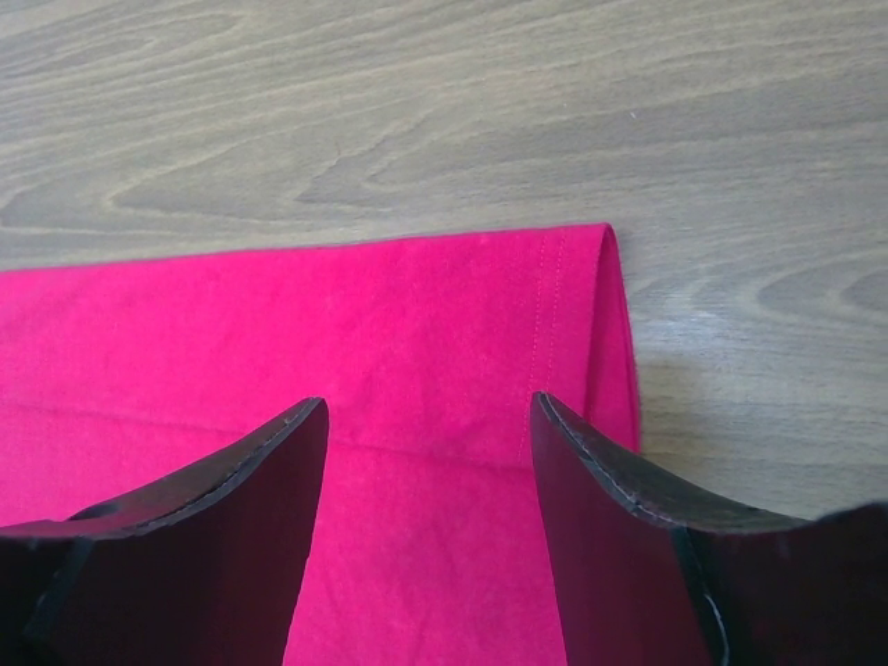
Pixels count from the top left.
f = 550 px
For the next grasp on the red fabric near column 140, row 366, shift left or shift right? Format: JSON
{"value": "left"}

Going 20 centimetres along the direction the fingers point: short of the red fabric near column 140, row 366 still? Format: JSON
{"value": false}

